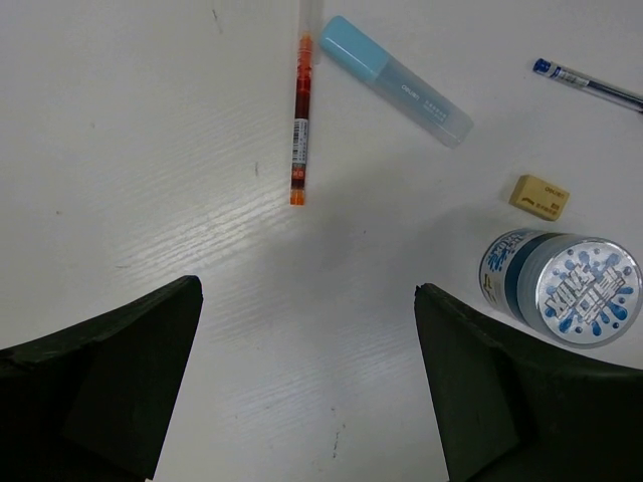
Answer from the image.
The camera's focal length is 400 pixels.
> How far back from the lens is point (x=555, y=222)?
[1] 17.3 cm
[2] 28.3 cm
[2]
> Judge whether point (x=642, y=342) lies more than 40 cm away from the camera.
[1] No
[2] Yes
[1]
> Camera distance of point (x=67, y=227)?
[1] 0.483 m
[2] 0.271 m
[2]
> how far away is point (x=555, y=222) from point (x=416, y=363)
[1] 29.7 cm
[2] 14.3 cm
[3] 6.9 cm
[2]
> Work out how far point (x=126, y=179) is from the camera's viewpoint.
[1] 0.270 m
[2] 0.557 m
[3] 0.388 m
[1]
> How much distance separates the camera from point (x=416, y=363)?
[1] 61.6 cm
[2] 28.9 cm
[2]
